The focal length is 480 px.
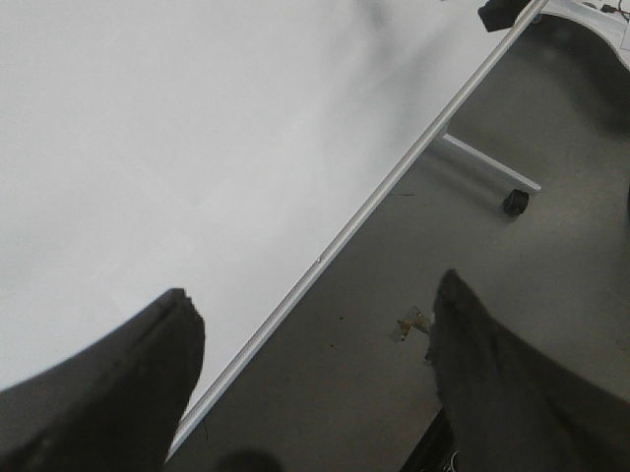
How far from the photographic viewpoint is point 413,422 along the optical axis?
1065mm

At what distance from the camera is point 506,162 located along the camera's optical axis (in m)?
1.35

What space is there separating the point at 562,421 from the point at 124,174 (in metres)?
0.34

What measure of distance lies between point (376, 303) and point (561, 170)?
0.64m

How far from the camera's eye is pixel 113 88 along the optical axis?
33.2 centimetres

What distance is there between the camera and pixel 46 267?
1.088 feet

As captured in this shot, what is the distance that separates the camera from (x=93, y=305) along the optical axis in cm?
36.0

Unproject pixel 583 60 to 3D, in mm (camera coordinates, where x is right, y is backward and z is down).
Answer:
(820, -1493, -472)

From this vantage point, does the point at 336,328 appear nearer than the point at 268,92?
No

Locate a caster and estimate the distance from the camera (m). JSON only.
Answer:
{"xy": [514, 204], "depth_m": 1.254}

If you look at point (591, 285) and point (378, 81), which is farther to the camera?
point (591, 285)

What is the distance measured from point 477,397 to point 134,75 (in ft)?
1.05

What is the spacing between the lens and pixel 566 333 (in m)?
1.14

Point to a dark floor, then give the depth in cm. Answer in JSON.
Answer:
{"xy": [472, 256], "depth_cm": 123.2}

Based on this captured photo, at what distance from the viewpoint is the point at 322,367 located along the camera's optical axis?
44.37 inches

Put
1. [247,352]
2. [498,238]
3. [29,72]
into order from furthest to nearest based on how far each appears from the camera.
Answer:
1. [498,238]
2. [247,352]
3. [29,72]

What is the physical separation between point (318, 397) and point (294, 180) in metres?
0.78

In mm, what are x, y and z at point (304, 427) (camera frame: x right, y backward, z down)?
(-25, -1073, 471)

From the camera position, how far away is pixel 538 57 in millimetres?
1507
